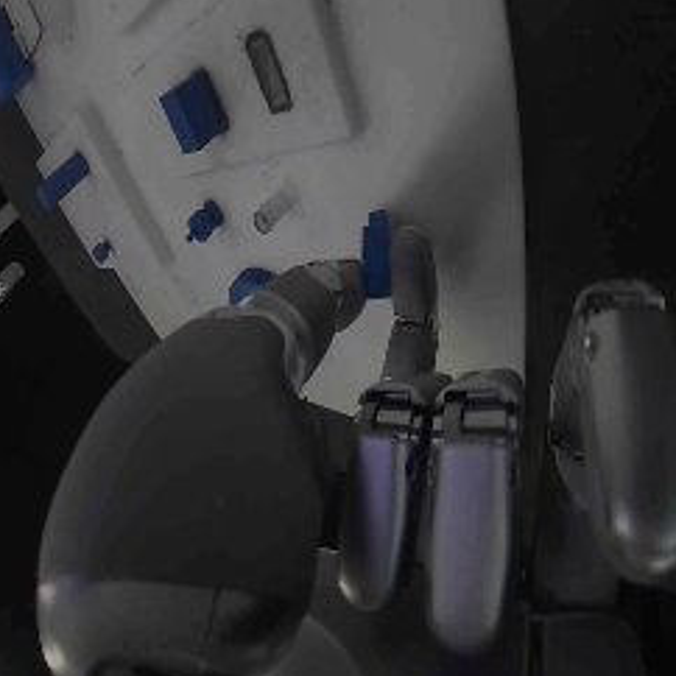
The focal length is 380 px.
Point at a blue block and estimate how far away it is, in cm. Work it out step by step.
Pixel: (191, 110)
Opposite edges: (180, 85), (208, 140)
Size in the image = sqrt((208 - 180)**2 + (140 - 85)**2) = 62 px
Actual size ~ 2.0 cm
Distance from the camera = focal length * actual size / size in the image = 380 * 2.0 / 62 = 12.3 cm
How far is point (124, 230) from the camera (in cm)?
24.8
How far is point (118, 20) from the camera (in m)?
0.132
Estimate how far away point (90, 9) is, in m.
0.145
